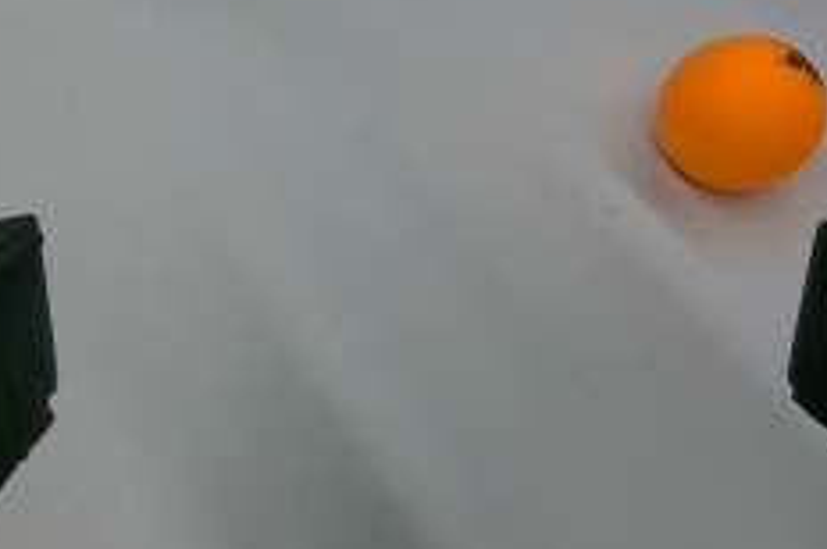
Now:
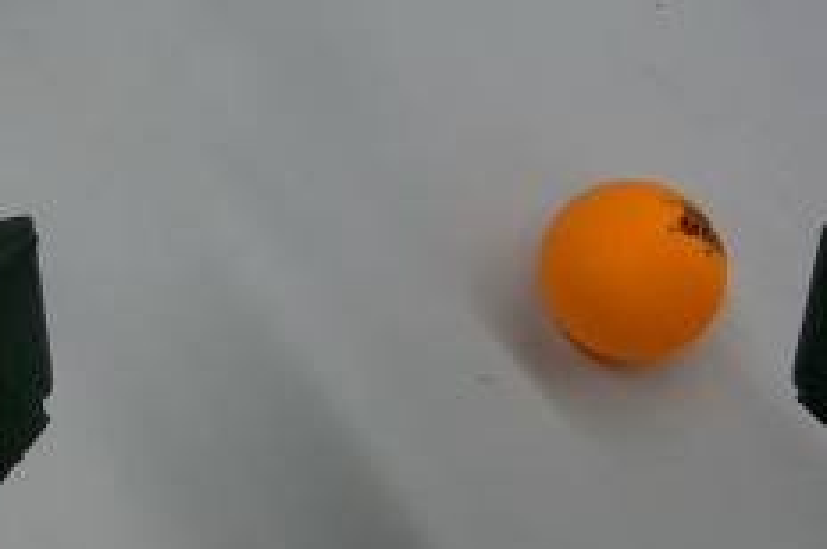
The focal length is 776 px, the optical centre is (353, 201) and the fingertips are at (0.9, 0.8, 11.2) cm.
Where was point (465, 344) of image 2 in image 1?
[591, 181]
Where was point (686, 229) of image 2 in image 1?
[792, 63]
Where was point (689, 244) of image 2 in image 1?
[795, 74]
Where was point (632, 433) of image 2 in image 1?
[741, 253]
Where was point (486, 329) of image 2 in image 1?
[609, 171]
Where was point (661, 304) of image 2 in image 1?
[770, 125]
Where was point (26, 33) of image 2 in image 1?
out of view
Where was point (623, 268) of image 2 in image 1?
[734, 100]
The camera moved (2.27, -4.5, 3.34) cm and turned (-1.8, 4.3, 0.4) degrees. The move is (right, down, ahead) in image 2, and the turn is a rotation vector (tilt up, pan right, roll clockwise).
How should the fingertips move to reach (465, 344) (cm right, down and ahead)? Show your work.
Same point in image 1: (591, 181)
Lens distortion: small
Without the rotation = (591, 181) rotated by (1.8, -4.3, -0.4) degrees = (529, 156)
Disparity in y = 156 - 344 = -188 px
Pixels from centre = 156 - 201 = -45 px
Depth = (focal length * move down - pixels from centre * move ahead) / disparity = (776 * (-4.5) - (-45) * 3.34) / (-188) = (-3492 - (-150.3)) / (-188) = -3341.7 / (-188) = 17.8 cm
Right of the camera = (x - centre x) * depth / focal length = (465 - 353) * 17.8 / 776 = 2.6 cm
Down from the camera = (y - centre y) * depth / focal length = (344 - 201) * 17.8 / 776 = 3.3 cm
From the fingertips = (right, down, depth) - fingertips = (2.6, 3.3, 17.8) - (0.9, 0.8, 11.2) = (1.7, 2.5, 6.6) cm
Between the fingers? no
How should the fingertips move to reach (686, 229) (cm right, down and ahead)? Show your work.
Same point in image 1: (792, 63)
Lens distortion: small
Without the rotation = (792, 63) rotated by (1.8, -4.3, -0.4) degrees = (719, 41)
Disparity in y = 41 - 229 = -188 px
Pixels from centre = 41 - 201 = -160 px
Depth = (focal length * move down - pixels from centre * move ahead) / disparity = (776 * (-4.5) - (-160) * 3.34) / (-188) = (-3492 - (-534.4)) / (-188) = -2957.6 / (-188) = 15.7 cm
Right of the camera = (x - centre x) * depth / focal length = (686 - 353) * 15.7 / 776 = 6.7 cm
Down from the camera = (y - centre y) * depth / focal length = (229 - 201) * 15.7 / 776 = 0.6 cm
From the fingertips = (right, down, depth) - fingertips = (6.7, 0.6, 15.7) - (0.9, 0.8, 11.2) = (5.8, -0.2, 4.5) cm
Between the fingers? no
